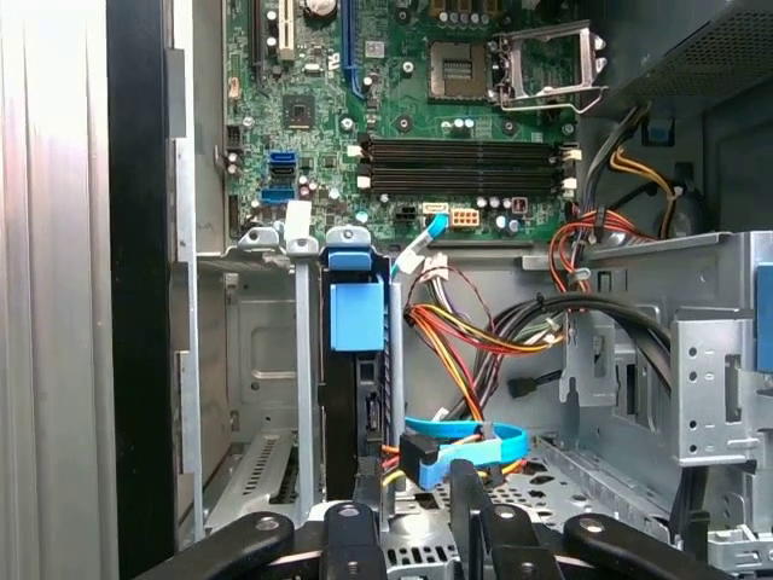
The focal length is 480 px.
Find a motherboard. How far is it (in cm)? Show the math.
Location: (364, 114)
Edges: (226, 122), (574, 122)
Size in pixels = 574 - 226 = 348 px
Actual size ≈ 24.0 cm
Distance = focal length × actual size / size in pixels = 480 × 24.0 / 348 = 33.1 cm
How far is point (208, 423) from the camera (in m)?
0.253
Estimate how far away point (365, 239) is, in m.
0.183
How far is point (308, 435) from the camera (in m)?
0.187
